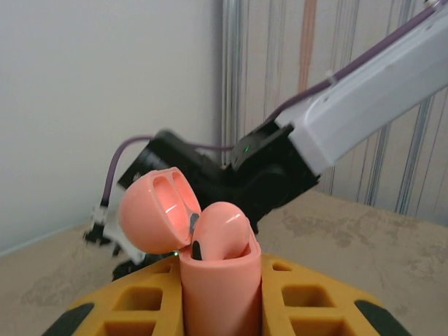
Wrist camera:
Query: What depth does the camera see the point at (x=107, y=63) at in cm? Roughly is fine.
Result: roughly 68 centimetres
Query: In this picture, how far from the camera is the case at (x=221, y=289) in cm? Roughly is fine.
Result: roughly 7 centimetres
Query: Would you say the point at (x=309, y=176) is behind the point at (x=216, y=222), depth-wise, from the camera's view? Answer yes or no.
Result: yes
Query: What distance is the point at (x=397, y=46) from the camera at in cm? Roughly is fine.
Result: roughly 24 centimetres
Query: For the point at (x=191, y=84) and the point at (x=293, y=242), how much farther from the camera is the first in cm? Roughly is fine.
Result: roughly 35 centimetres
Query: Can you tell how far the point at (x=269, y=98) is from the camera in cm? Roughly is fine.
Result: roughly 90 centimetres
